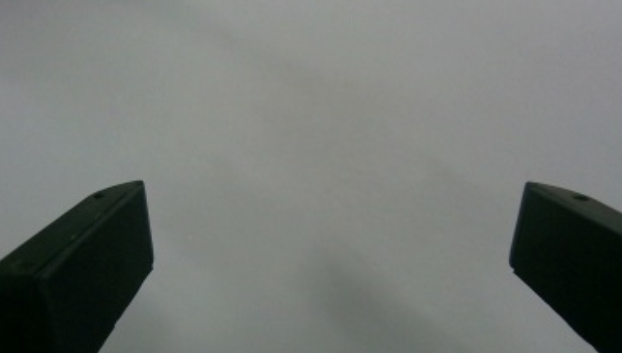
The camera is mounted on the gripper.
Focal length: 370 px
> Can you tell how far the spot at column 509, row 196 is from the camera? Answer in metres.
about 0.174 m
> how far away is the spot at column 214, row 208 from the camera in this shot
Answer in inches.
about 6.6 in
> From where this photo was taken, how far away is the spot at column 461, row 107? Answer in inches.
about 7.8 in
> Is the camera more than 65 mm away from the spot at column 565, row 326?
yes
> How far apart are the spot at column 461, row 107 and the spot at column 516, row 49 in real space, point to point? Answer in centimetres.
about 5.8 cm
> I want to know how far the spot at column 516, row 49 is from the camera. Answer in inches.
about 8.6 in
